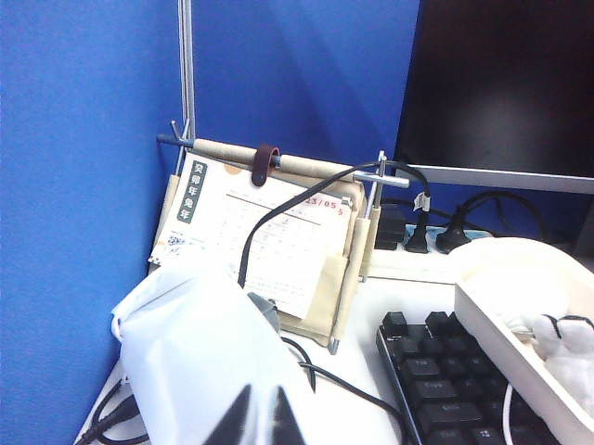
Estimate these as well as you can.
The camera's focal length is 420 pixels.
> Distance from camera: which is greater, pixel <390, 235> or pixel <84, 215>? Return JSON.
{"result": "pixel <390, 235>"}
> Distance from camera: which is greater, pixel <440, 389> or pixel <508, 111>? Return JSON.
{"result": "pixel <508, 111>"}
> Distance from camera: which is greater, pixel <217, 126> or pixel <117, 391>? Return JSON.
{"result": "pixel <217, 126>"}
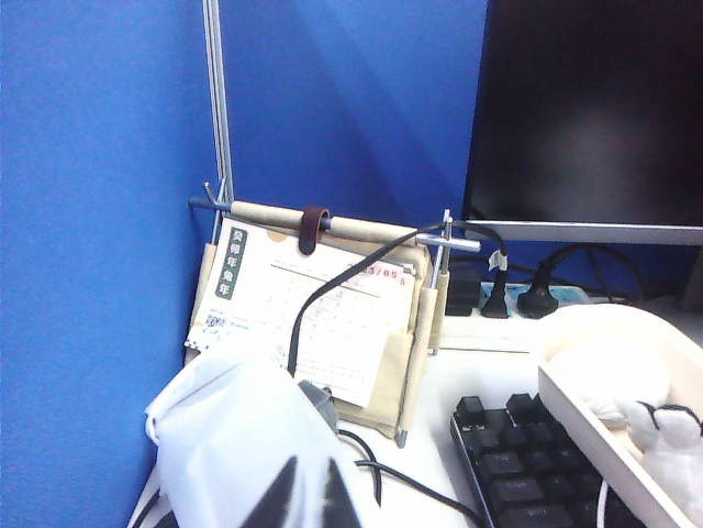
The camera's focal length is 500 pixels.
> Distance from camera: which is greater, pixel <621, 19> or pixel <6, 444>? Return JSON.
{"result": "pixel <621, 19>"}
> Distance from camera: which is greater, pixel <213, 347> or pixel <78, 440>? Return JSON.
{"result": "pixel <213, 347>"}
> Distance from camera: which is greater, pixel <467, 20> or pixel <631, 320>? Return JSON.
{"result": "pixel <467, 20>"}
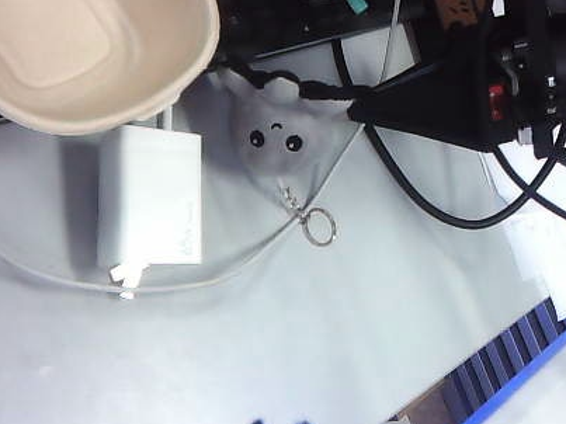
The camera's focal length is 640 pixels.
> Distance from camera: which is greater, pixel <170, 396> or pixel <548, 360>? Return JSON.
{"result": "pixel <548, 360>"}
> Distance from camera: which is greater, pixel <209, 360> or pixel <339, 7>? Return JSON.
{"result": "pixel <339, 7>"}
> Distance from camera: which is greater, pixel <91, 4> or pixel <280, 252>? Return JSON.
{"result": "pixel <280, 252>"}
